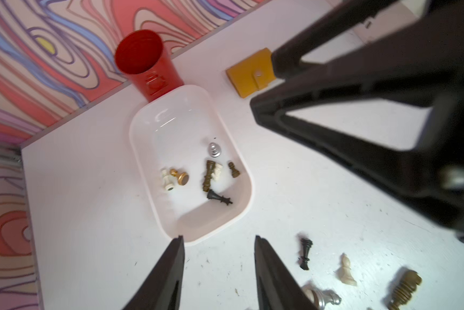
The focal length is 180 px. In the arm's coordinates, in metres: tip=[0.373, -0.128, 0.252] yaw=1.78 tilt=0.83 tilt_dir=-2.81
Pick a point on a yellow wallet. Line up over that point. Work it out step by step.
Yellow wallet: pixel (249, 75)
Spot straight below the gripper: (236, 225)
Gap right in the image ≈ 0.041 m
Gap up in the image ≈ 0.281 m
Image right, in the arm's axes = (cos(yaw), sin(yaw)) = (cos(1.78), sin(1.78)) = (-0.208, 0.978)
Image up, in the arm's axes = (-sin(yaw), cos(yaw)) = (-0.978, -0.208)
Move = gap right × image right + gap up × image up = 0.041 × (-0.208, 0.978) + 0.281 × (-0.978, -0.208) = (-0.283, -0.018) m
Goal = tip + move = (0.373, -0.128) + (-0.283, -0.018) = (0.090, -0.146) m
Length of the move = √((-0.283)² + (-0.018)²) = 0.284 m
Lined up before moving (within 0.02 m)? 0.284 ≥ 0.02, so no
